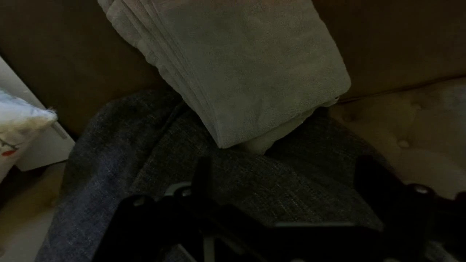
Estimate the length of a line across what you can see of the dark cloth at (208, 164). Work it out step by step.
Actual size ~ 62.9 cm
Edges: (62, 182), (371, 146)
Size in the image = sqrt((371 - 62)**2 + (182 - 146)**2) = 311 px
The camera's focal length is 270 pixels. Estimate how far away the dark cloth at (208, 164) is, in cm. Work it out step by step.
Distance from the camera = focal length * actual size / size in the image = 270 * 62.9 / 311 = 54.6 cm
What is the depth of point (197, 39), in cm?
44.1
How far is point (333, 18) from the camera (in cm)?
49.4
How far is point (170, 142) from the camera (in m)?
0.492
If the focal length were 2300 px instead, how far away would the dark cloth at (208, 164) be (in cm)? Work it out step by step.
Distance from the camera = focal length * actual size / size in the image = 2300 * 62.9 / 311 = 465.2 cm
